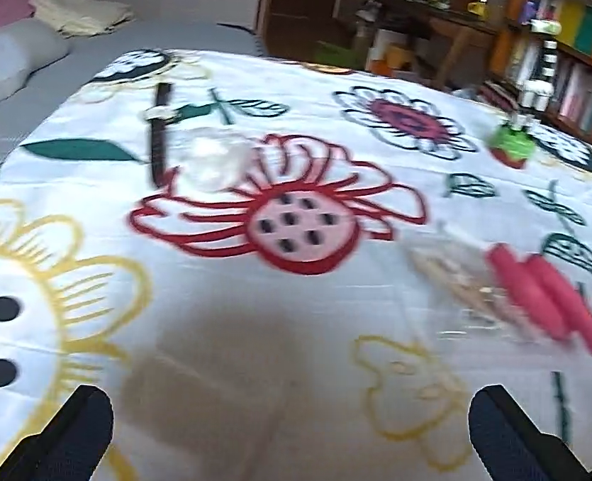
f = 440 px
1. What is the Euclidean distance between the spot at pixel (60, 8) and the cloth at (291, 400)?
About 2284mm, straight-line.
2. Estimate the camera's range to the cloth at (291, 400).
181mm from the camera.
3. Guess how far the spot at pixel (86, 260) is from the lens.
I'd estimate 222mm.
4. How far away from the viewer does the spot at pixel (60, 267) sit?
Estimated at 214mm.
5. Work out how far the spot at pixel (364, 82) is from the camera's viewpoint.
Maybe 515mm.
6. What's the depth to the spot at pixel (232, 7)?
About 3167mm.
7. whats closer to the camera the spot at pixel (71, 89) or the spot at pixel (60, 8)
Closer: the spot at pixel (71, 89)
